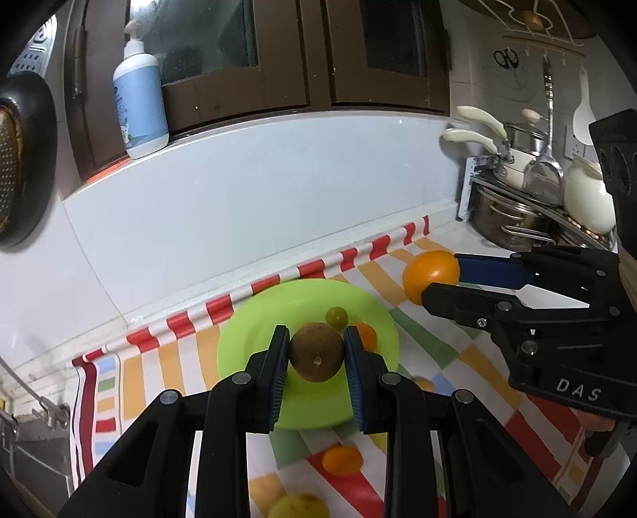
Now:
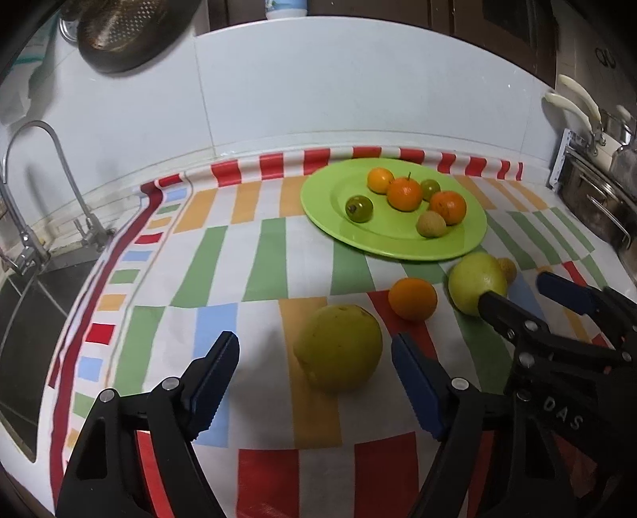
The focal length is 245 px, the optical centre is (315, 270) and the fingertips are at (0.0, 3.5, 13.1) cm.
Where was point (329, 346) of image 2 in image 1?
out of view
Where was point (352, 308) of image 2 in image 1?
[298, 504]
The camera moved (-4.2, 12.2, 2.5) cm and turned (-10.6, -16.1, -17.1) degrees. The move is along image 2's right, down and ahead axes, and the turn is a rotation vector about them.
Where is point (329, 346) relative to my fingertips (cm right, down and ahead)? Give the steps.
Same point in image 1: out of view, so can't triangulate
Depth ≈ 11.4 cm
Right of the camera = (x − centre x) × depth ÷ focal length = (329 − 315) × 11.4 ÷ 245 = 0.7 cm
Down from the camera = (y − centre y) × depth ÷ focal length = (346 − 270) × 11.4 ÷ 245 = 3.5 cm
Offset = (right, down, depth) − fingertips = (0.7, 3.5, 11.4) − (0.0, 3.5, 13.1) = (0.7, 0.0, -1.7) cm
Between the fingers? yes
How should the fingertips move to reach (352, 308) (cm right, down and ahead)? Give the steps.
Same point in image 1: (298, 504)
Lens distortion: too large to triangulate
Depth ≈ 12.9 cm
Right of the camera = (x − centre x) × depth ÷ focal length = (352 − 315) × 12.9 ÷ 245 = 1.9 cm
Down from the camera = (y − centre y) × depth ÷ focal length = (308 − 270) × 12.9 ÷ 245 = 2.0 cm
Offset = (right, down, depth) − fingertips = (1.9, 2.0, 12.9) − (0.0, 3.5, 13.1) = (1.9, -1.5, -0.2) cm
Between the fingers? maybe
